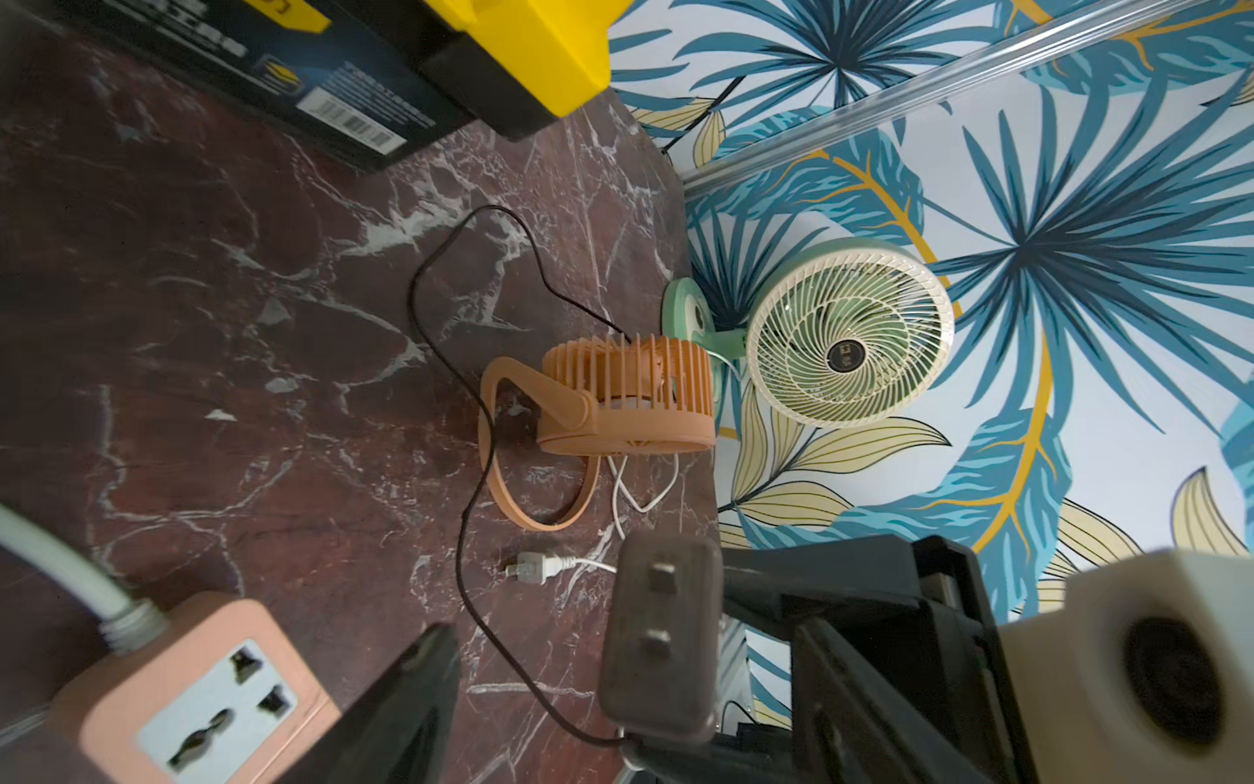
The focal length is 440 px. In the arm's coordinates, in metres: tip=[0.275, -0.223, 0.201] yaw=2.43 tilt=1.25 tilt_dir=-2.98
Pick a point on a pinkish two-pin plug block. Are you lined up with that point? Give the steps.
Pinkish two-pin plug block: at (659, 639)
Going straight down, the gripper lands at: (256, 606)
Offset right in the picture ~ 0.008 m
Offset up in the picture ~ -0.001 m
Picture right, in the arm's axes = (cos(yaw), sin(yaw)) = (cos(2.43), sin(2.43)) = (-0.757, 0.653)
Picture up, in the arm's axes = (-sin(yaw), cos(yaw)) = (-0.653, -0.757)
Move = offset right * picture right + offset up * picture up = 0.008 * (-0.757, 0.653) + (-0.001) * (-0.653, -0.757) = (-0.005, 0.006) m
Goal = tip + move = (0.275, -0.223) + (-0.005, 0.006) = (0.270, -0.217) m
Length of the move = sqrt((-0.005)**2 + 0.006**2) = 0.008 m
Lined up (within 0.02 m)? 0.008 < 0.02, so yes
